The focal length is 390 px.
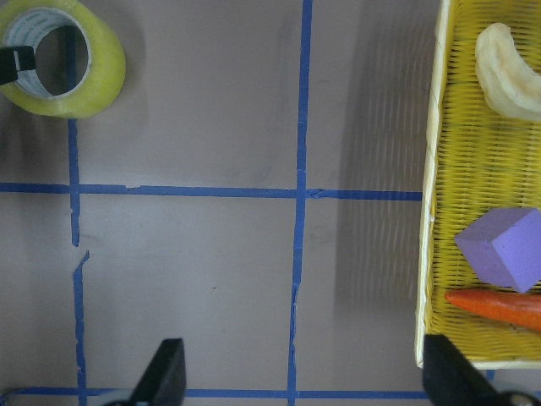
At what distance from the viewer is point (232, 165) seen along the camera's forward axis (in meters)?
0.424

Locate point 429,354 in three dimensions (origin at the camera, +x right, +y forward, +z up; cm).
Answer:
(5.6, 13.9, -5.4)

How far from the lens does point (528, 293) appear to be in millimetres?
433

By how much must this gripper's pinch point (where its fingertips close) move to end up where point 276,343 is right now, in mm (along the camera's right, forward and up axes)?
(-6, 293, -103)

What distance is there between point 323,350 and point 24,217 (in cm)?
36.6

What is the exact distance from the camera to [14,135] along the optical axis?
16.37 inches

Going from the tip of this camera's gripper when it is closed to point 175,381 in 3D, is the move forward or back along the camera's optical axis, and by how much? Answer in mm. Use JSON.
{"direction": "back", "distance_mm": 27}

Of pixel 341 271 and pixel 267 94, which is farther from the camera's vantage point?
pixel 341 271

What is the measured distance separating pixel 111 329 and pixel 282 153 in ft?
0.915

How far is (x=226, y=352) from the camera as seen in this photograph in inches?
17.87

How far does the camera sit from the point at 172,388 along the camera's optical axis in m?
0.129

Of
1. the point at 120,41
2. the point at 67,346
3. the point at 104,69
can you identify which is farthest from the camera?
the point at 67,346

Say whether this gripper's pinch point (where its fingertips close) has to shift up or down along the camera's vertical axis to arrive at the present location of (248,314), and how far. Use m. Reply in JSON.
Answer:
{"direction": "down", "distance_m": 0.067}

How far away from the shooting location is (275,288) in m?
0.444

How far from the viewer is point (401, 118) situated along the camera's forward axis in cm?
42.1

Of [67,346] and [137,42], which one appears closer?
[137,42]

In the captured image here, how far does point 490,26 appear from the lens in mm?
381

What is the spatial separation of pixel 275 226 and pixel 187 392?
0.224 metres

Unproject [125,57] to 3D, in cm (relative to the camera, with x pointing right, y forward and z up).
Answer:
(-15.1, 40.6, 15.2)

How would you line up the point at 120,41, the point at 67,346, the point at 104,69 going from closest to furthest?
the point at 104,69 < the point at 120,41 < the point at 67,346

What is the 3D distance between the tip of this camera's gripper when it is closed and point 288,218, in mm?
276

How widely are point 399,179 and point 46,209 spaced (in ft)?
1.270

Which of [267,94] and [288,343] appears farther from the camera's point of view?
[288,343]

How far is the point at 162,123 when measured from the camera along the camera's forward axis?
416 mm

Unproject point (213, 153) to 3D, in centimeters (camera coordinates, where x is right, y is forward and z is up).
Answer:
(-6.2, 42.2, 5.5)

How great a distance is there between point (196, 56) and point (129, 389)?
38.4 cm

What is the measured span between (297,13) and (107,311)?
15.14 inches
